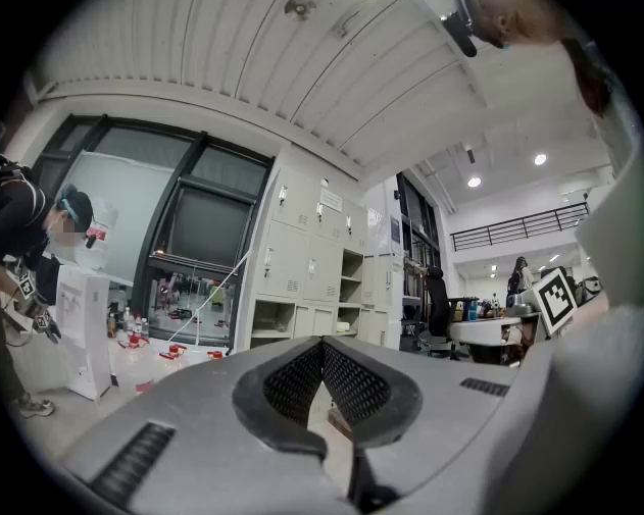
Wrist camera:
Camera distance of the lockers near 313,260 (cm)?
103.7 cm.
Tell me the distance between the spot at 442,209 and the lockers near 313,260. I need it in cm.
694.1 cm.
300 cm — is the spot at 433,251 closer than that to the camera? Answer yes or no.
No.
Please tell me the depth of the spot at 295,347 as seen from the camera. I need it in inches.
3.7 in.
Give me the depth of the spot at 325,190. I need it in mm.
1196 mm.
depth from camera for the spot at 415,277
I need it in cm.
259.0 cm.
